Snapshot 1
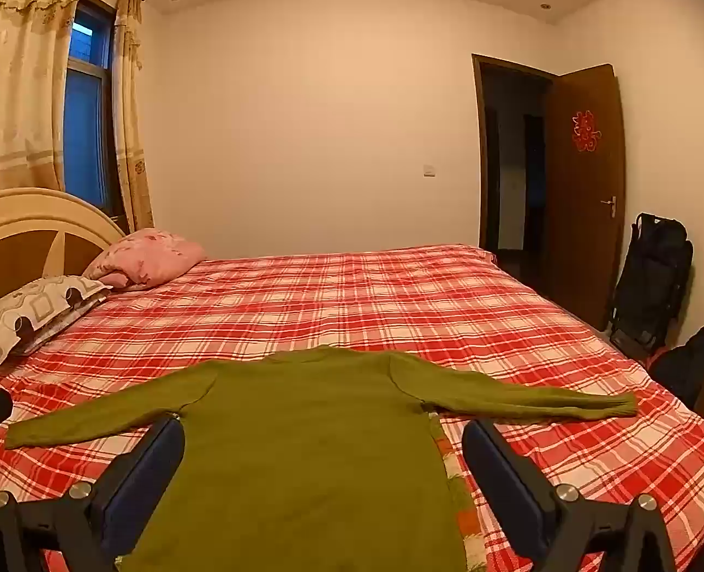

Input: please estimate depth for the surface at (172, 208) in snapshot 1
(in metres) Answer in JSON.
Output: {"value_m": 2.09}
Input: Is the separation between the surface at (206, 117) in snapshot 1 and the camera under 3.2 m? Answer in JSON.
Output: {"value": true}
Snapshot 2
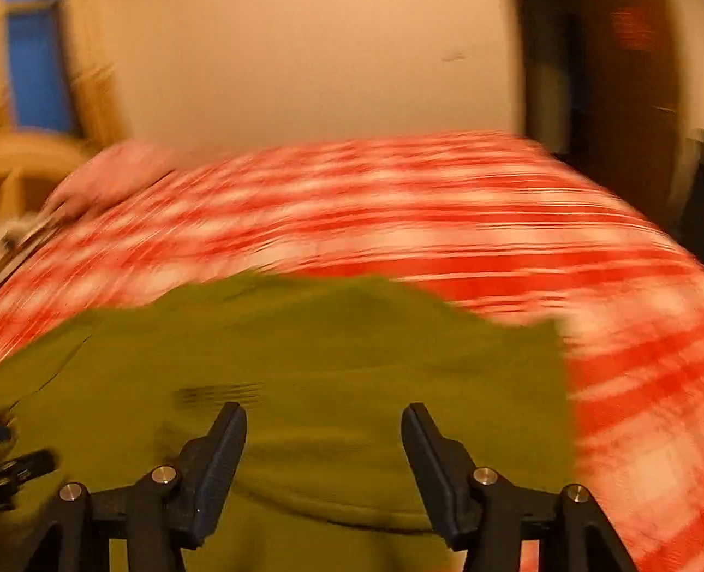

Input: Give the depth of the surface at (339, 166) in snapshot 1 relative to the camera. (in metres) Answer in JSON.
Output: {"value_m": 2.21}
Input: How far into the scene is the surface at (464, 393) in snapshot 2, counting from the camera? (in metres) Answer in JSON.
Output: {"value_m": 0.19}
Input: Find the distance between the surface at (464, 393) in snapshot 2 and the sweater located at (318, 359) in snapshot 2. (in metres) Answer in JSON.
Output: {"value_m": 0.10}
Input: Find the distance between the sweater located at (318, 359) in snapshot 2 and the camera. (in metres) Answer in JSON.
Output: {"value_m": 0.22}
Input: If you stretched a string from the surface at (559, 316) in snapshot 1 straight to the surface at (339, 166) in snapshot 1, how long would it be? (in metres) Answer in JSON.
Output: {"value_m": 1.80}
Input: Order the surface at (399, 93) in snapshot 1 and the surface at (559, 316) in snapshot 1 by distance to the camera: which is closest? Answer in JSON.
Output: {"value": "surface at (559, 316) in snapshot 1"}
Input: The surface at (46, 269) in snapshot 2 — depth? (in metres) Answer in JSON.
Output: {"value_m": 0.49}
